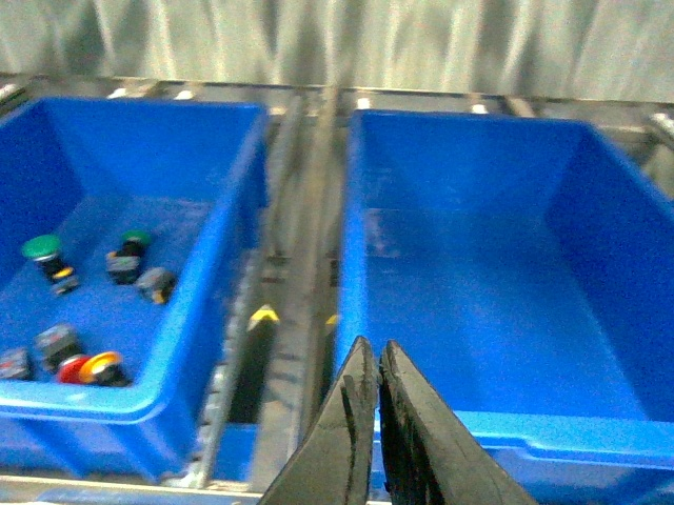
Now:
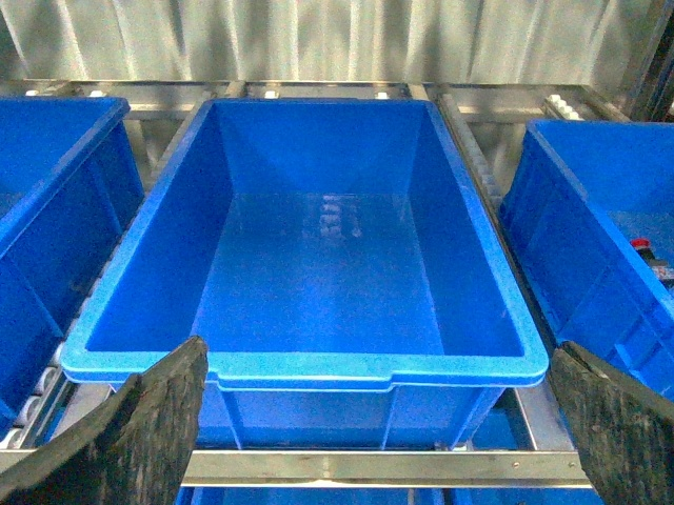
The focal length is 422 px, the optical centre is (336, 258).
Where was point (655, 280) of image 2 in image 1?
out of view
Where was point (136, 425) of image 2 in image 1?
on the gripper
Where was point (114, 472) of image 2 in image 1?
on the gripper
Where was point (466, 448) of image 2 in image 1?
hidden
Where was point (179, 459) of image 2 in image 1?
on the gripper
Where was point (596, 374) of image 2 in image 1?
on the gripper
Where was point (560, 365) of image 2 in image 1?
on the gripper
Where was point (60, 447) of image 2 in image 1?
on the gripper
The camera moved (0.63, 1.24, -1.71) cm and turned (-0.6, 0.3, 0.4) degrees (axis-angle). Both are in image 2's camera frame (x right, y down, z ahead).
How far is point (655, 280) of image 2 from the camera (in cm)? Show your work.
Match in image 1: out of view, so can't triangulate
Depth by eye: about 35.8 cm
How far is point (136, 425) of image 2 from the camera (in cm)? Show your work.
Match in image 1: it moves with the camera, so can't triangulate
Depth by eye: about 7.2 cm
